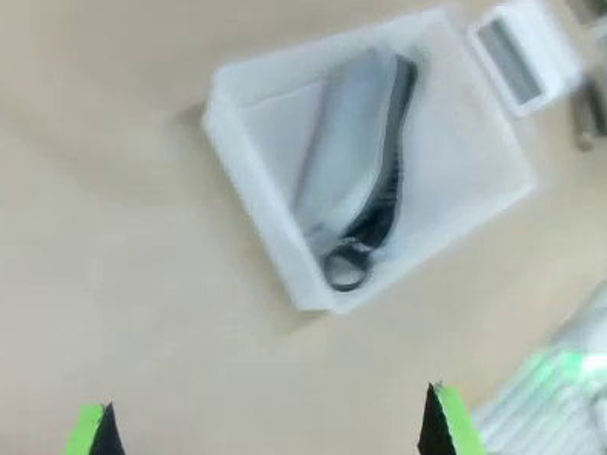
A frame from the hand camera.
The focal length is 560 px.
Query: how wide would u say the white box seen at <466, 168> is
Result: 21.1 centimeters.
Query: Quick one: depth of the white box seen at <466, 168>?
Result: 53.3 centimeters.
